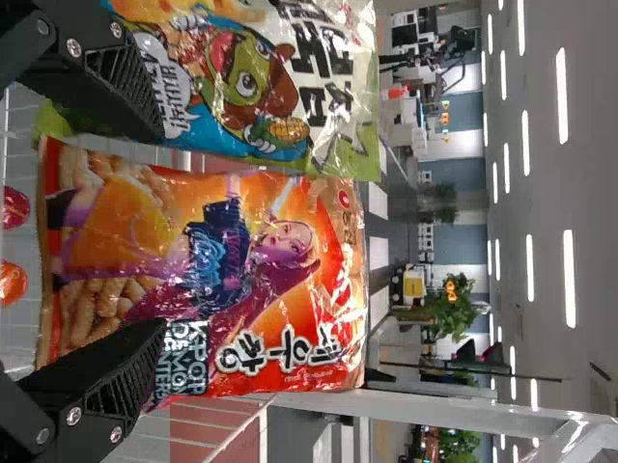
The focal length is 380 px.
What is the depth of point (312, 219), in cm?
26.6
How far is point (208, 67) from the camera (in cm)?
22.1
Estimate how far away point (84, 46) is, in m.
0.10
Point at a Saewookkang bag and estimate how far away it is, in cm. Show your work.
Location: (247, 259)
Endpoints: (44, 268), (365, 287)
Span in pixels = √((365 - 44)² + (287 - 268)²) = 322 px
True span ≈ 20.4 cm
Depth = focal length · true span / span in pixels = 380 · 20.4 / 322 = 24.1 cm
